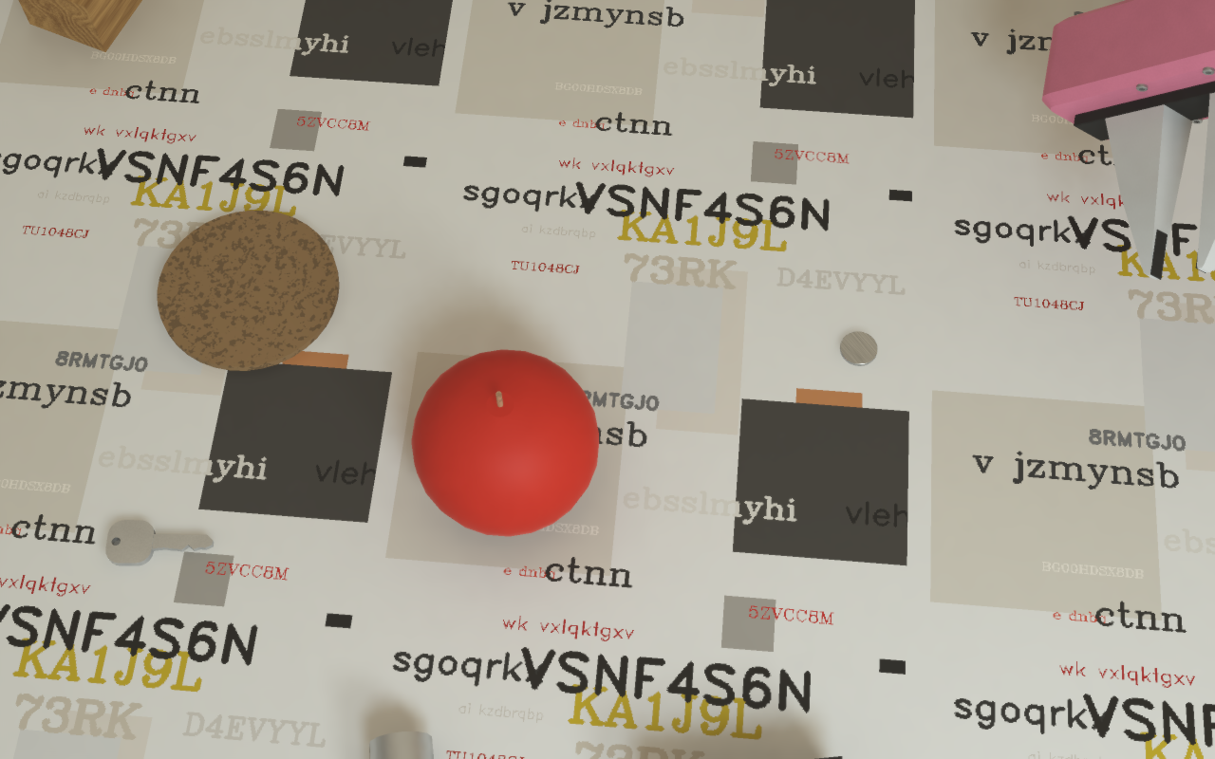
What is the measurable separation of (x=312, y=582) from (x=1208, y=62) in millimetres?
449

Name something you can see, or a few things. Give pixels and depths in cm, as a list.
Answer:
- coin [858,348]: 85.0 cm
- coaster [248,290]: 86.5 cm

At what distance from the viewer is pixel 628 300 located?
865mm

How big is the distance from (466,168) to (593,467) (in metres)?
0.200

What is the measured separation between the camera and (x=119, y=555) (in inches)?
31.63

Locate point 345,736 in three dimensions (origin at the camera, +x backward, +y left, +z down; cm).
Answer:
(-76.8, 11.4, 15.5)

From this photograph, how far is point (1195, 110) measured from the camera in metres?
0.765

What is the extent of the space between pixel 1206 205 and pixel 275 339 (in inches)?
16.90

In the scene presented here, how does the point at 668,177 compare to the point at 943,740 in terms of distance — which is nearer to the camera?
the point at 943,740

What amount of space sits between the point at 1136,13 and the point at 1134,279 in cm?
14.9

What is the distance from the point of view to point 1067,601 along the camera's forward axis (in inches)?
31.22

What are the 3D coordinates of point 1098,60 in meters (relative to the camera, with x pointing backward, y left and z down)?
(-0.783, -0.217, -0.141)

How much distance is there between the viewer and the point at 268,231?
2.889 feet

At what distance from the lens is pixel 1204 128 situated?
0.908m

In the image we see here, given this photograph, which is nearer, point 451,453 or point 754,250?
point 451,453

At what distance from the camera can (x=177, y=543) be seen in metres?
0.806

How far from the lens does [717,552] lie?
0.805 metres

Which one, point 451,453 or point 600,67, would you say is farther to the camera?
point 600,67
